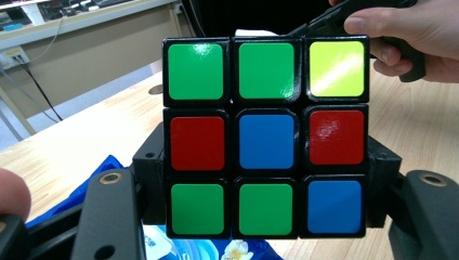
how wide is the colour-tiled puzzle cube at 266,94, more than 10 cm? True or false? false
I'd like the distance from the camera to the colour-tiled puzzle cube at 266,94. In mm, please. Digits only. 70
